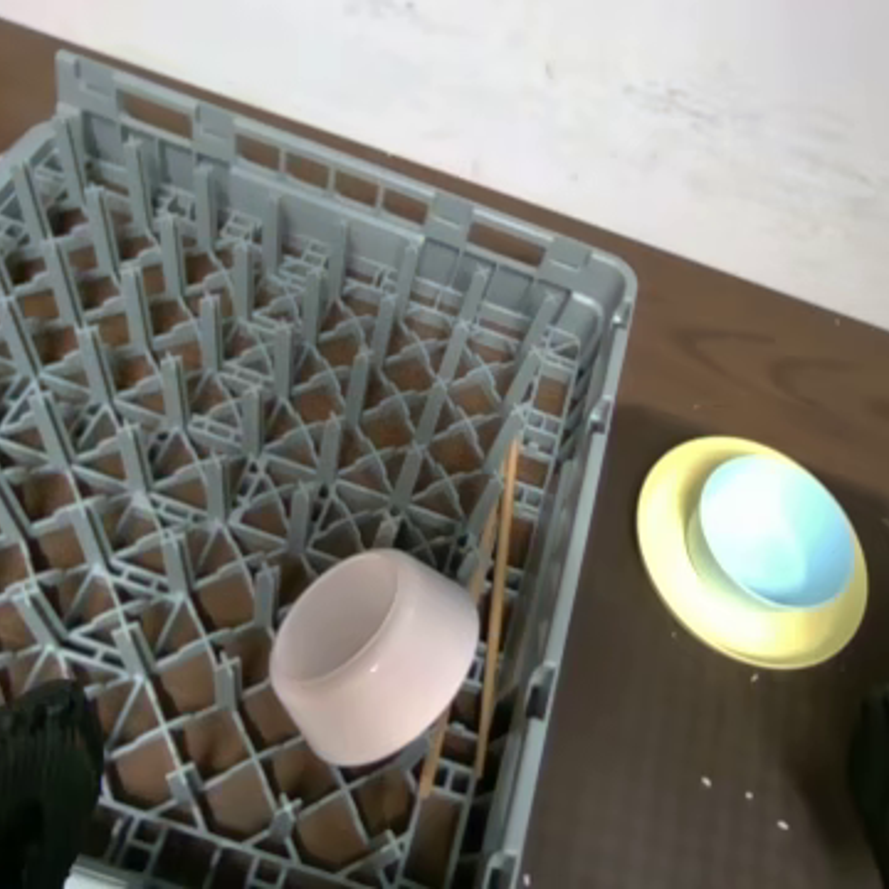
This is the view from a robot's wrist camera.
Q: my fingertips and the white cup at pixel column 374, row 650: how far apart? A rough figure will do. Use a full sentence.
A: Measured at the fingertips, my distance to the white cup at pixel column 374, row 650 is 0.31 metres.
